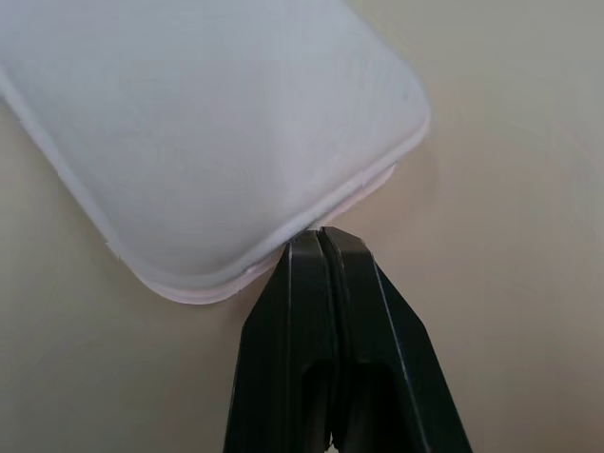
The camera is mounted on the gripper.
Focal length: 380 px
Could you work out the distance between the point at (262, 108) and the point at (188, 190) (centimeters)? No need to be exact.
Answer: 3 cm
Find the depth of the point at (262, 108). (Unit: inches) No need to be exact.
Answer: 4 in
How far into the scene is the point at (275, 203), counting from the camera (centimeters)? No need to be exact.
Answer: 9 cm
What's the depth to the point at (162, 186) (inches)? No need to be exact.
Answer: 4 in
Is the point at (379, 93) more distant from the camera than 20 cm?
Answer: no
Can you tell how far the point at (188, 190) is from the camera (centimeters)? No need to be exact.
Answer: 9 cm
